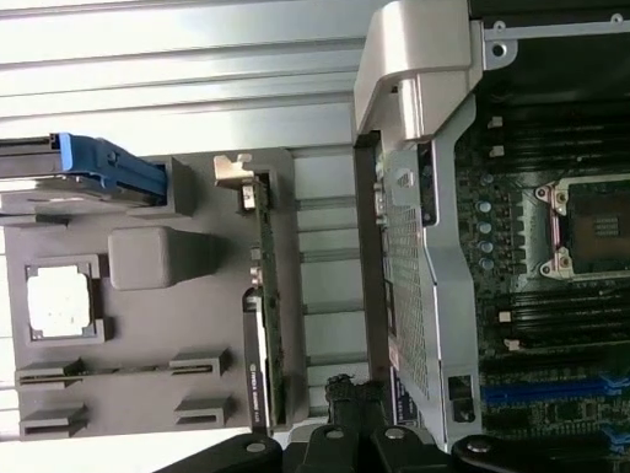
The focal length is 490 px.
I wonder if the socket located at (x=606, y=225) is further away from the camera than the gpu located at (x=262, y=310). (yes/no) Answer: Yes
I want to know how far the case located at (x=421, y=101) is from the camera. (in mm) Answer: From the lens, the case located at (x=421, y=101) is about 202 millimeters away.
Nearer to camera: the spot at (x=280, y=127), or the spot at (x=558, y=74)? Answer: In the depth comparison of the spot at (x=280, y=127) and the spot at (x=558, y=74), the closer one is the spot at (x=558, y=74).
I want to know how far the tray located at (x=134, y=323) is from the spot at (x=339, y=182). (in mm) Answer: The actual distance between the tray located at (x=134, y=323) and the spot at (x=339, y=182) is close to 187 millimeters.
Please report the distance between the lens and the chip located at (x=60, y=301). (in mm) Answer: The photo places the chip located at (x=60, y=301) at a depth of 346 millimeters.
